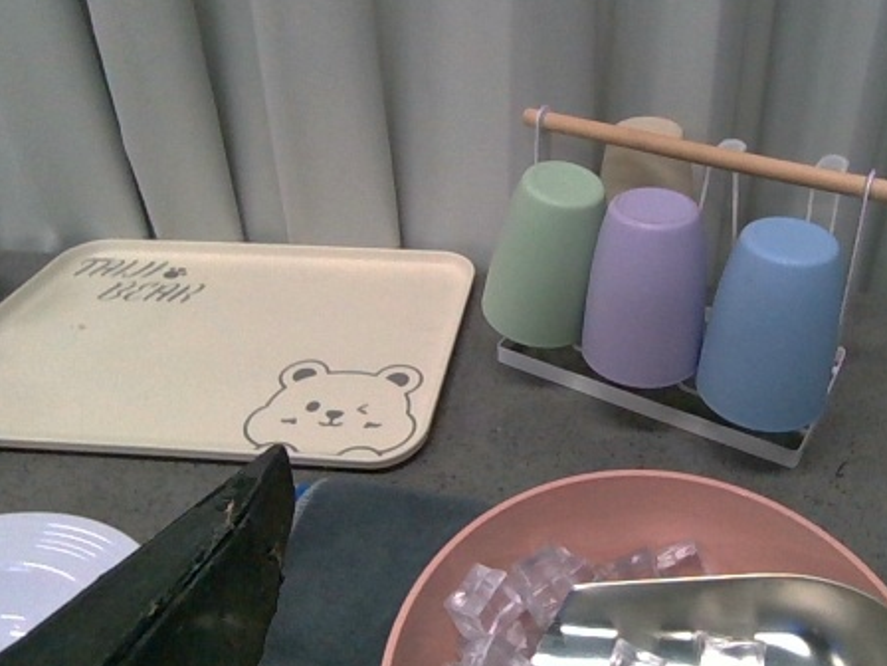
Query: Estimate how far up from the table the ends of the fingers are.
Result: 28.7 cm
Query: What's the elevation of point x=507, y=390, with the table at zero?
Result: 0.0 cm
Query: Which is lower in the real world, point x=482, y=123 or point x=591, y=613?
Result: point x=591, y=613
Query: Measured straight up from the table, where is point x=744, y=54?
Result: 19.9 cm
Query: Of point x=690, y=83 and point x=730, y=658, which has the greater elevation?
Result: point x=690, y=83
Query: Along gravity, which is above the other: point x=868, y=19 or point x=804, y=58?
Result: point x=868, y=19
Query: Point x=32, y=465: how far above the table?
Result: 0.0 cm
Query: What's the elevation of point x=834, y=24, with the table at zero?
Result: 22.6 cm
